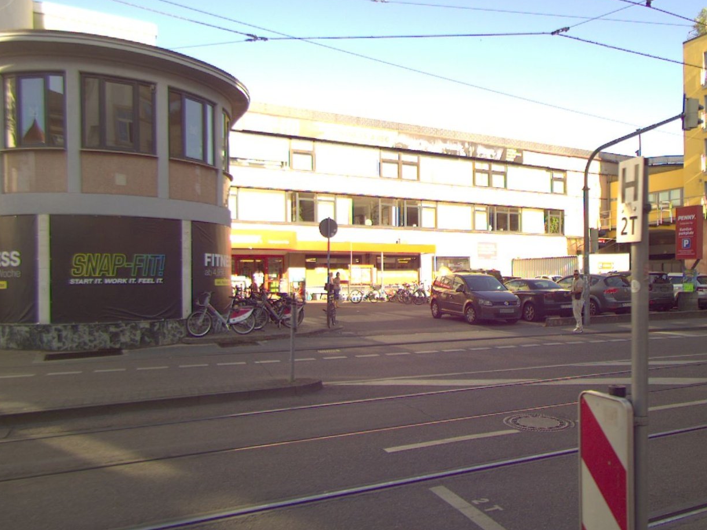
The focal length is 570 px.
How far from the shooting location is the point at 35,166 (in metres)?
13.8

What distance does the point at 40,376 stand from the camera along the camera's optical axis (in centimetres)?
953

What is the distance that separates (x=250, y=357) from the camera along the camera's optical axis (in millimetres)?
11160

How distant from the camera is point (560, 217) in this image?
42.3 meters

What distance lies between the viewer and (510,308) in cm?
1784

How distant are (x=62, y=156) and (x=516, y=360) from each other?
1069 cm

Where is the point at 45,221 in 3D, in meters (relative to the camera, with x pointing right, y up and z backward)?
(-6.71, 0.91, -13.74)

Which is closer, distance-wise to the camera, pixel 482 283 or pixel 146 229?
pixel 146 229

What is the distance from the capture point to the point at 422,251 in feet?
122

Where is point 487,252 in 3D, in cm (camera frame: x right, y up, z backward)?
(943, 85, -3920)

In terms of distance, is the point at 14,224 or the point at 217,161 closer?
the point at 14,224

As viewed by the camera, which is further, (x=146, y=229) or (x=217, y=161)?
(x=217, y=161)

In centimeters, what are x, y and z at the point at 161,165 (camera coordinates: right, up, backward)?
(-449, 227, -1446)

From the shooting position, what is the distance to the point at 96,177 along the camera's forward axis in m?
13.9

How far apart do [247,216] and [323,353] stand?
22414 mm

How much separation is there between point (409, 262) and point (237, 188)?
11.5 metres

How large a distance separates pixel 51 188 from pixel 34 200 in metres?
0.45

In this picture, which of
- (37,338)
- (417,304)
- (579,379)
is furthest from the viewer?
(417,304)

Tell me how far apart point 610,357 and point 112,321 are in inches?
426

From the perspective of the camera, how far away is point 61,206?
13.7 meters

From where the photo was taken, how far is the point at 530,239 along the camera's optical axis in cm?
4080

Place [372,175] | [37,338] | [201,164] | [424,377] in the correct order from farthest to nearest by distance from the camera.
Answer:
[372,175]
[201,164]
[37,338]
[424,377]

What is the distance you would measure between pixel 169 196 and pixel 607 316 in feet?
44.7
